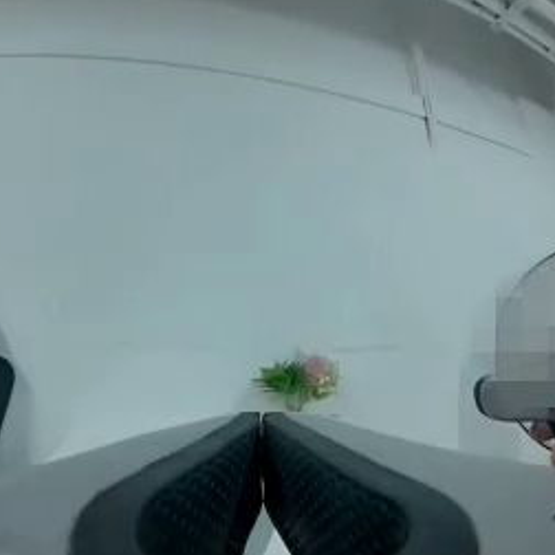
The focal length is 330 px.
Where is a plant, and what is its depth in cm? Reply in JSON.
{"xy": [296, 384], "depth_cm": 94.0}
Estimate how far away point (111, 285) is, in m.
1.002
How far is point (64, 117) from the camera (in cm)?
107.2
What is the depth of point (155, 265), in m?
1.048
